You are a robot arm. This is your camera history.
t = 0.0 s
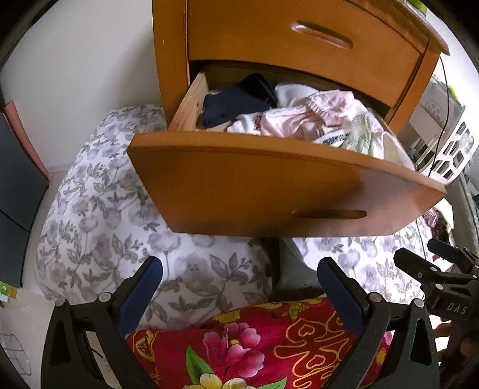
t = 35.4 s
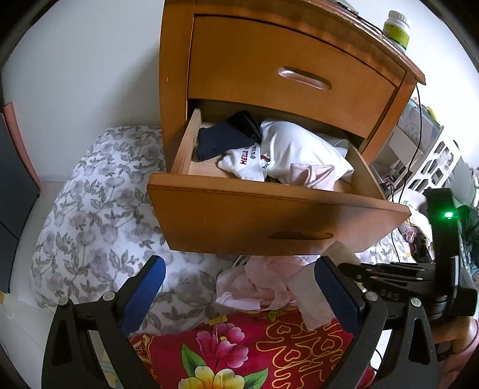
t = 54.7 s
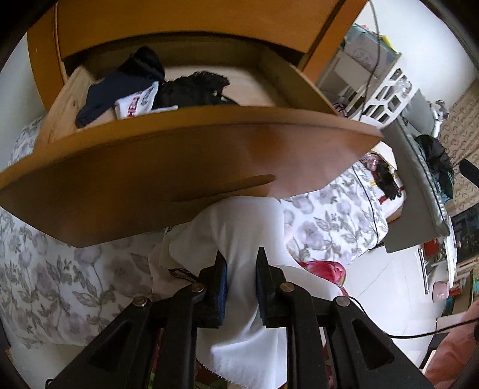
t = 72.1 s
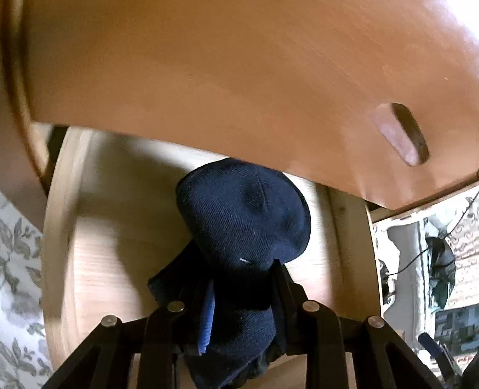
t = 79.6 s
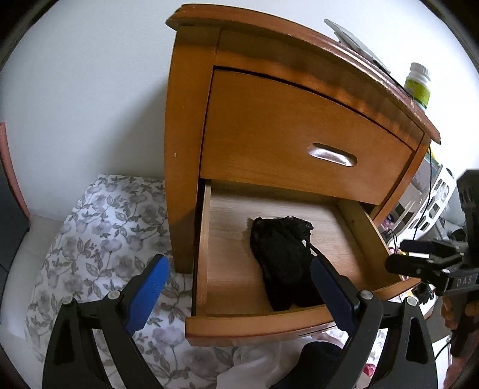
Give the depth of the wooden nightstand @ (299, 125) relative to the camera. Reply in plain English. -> The picture puts the wooden nightstand @ (299, 125) at a depth of 20.5 cm.
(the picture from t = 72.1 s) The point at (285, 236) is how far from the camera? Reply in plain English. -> The point at (285, 236) has a depth from the camera of 14.1 cm.
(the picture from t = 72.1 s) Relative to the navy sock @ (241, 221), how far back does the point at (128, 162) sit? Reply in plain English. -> The distance from the camera to the point at (128, 162) minus the distance to the navy sock @ (241, 221) comes out to 6.5 cm.
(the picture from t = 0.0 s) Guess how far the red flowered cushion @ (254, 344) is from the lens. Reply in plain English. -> Seen from the camera, the red flowered cushion @ (254, 344) lies at a depth of 14.8 cm.
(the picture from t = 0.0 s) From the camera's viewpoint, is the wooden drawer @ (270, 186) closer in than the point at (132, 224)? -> Yes
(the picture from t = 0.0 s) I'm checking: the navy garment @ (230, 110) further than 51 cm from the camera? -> No
